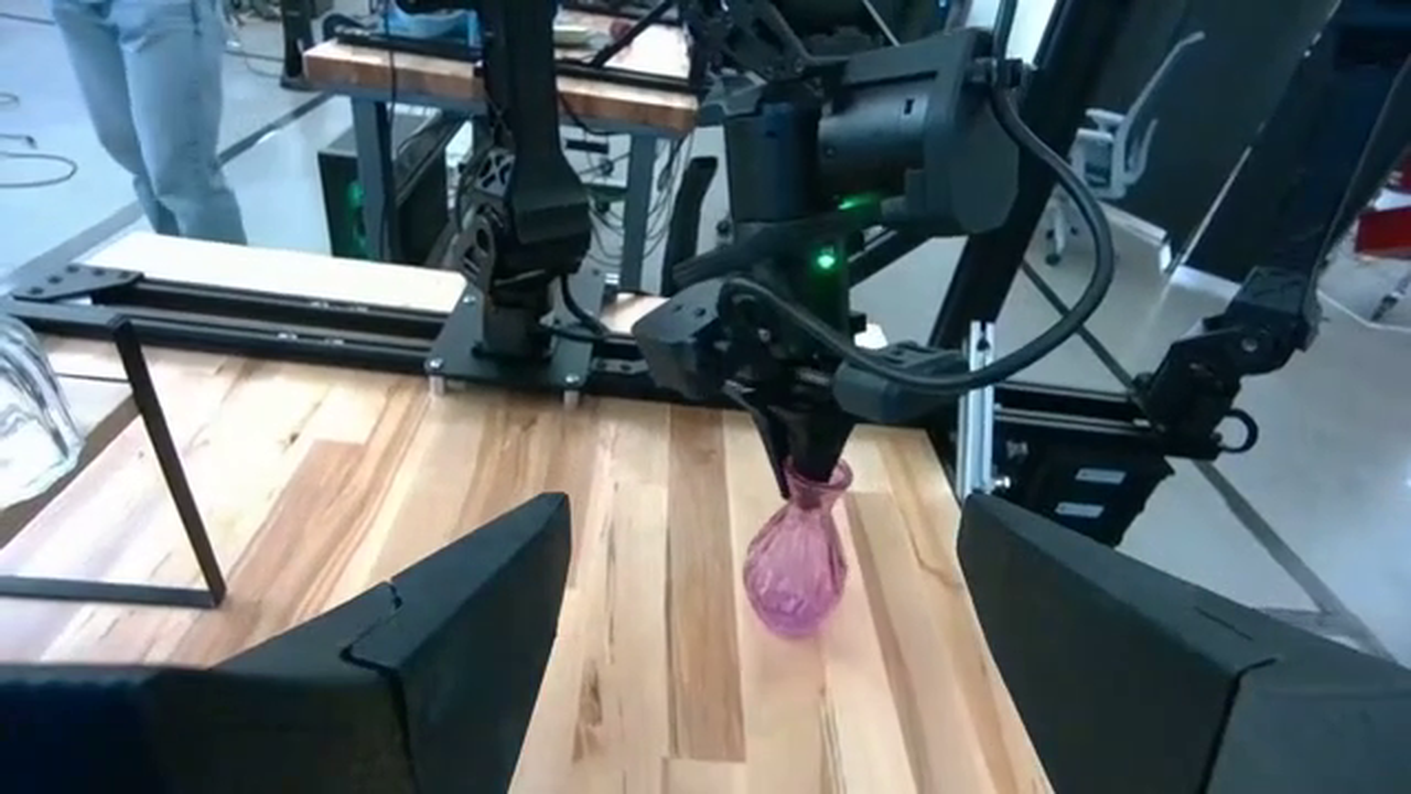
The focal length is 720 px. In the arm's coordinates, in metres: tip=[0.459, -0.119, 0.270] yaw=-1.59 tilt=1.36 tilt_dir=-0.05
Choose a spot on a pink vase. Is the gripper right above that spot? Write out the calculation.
Pink vase: pixel (796, 559)
Spot straight below the gripper: below the image
Error right in the image ≈ 0.069 m
Error up in the image ≈ 0.211 m
Image right, in the arm's axes = (cos(yaw), sin(yaw)) = (cos(-1.59), sin(-1.59)) = (-0.019, -1.000)
Image up, in the arm's axes = (-sin(yaw), cos(yaw)) = (1.000, -0.019)
Move = error right × image right + error up × image up = 0.069 × (-0.019, -1.000) + 0.211 × (1.000, -0.019) = (0.210, -0.073) m
New position = tip + move = (0.459, -0.119) + (0.210, -0.073) = (0.669, -0.192) m
Length of the move = √(0.210² + (-0.073)²) = 0.222 m
Lined up (within 0.02 m)? 0.222 ≥ 0.02, so no
